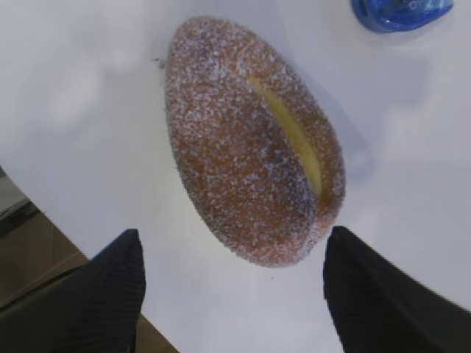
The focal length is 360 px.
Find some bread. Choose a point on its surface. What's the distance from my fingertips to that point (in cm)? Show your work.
Where the fingertips would meet: pixel (233, 238), depth: about 12.1 cm
Bread: pixel (254, 140), depth: about 12.4 cm
Forward = object depth - fingertip depth = 12.4 - 12.1 = 0.3 cm
Right of the fingertips: about 0.7 cm
Down from the fingertips: about -3.3 cm
Distance = sqrt(forward^2 + right^2 + down^2) = sqrt(0.3^2 + 0.7^2 + (-3.3)^2) = 3.4 cm
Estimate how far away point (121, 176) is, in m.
0.183
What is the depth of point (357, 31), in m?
0.172
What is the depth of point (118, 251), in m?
0.098
